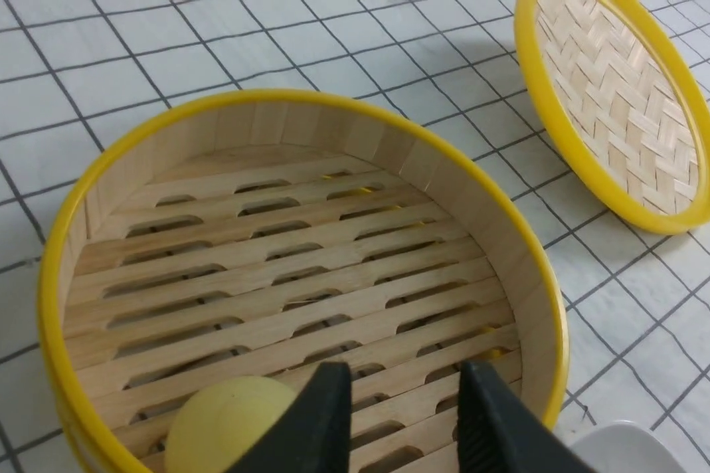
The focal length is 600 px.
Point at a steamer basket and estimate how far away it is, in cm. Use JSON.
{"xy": [283, 236], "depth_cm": 27.9}
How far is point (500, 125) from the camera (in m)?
0.427
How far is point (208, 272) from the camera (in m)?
0.262
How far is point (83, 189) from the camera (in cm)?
23.3
